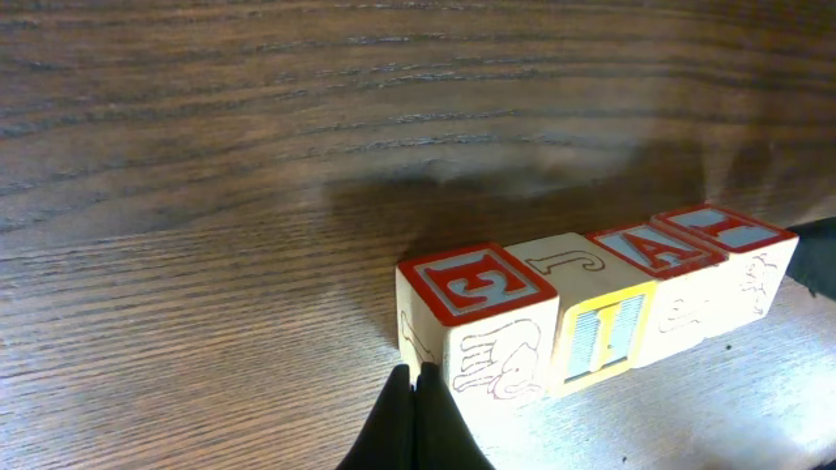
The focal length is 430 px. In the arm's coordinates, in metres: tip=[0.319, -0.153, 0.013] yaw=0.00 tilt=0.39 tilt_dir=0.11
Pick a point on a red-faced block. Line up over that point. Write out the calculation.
Red-faced block: pixel (755, 243)
Spot straight below the gripper: (381, 324)
Gap right in the picture ≈ 0.109 m
Gap up in the picture ≈ 0.017 m
Picture right, in the arm's axes = (cos(yaw), sin(yaw)) = (cos(0.00), sin(0.00)) = (1.000, 0.000)
Picture up, in the arm's axes = (-sin(yaw), cos(yaw)) = (0.000, 1.000)
Move = gap right × picture right + gap up × picture up = 0.109 × (1.000, 0.000) + 0.017 × (0.000, 1.000) = (0.109, 0.017) m
Target = tip + move = (0.319, -0.153) + (0.109, 0.017) = (0.428, -0.136) m
Length of the move = √(0.109² + 0.017²) = 0.110 m
Already lined up (within 0.02 m)? 0.110 ≥ 0.02, so no
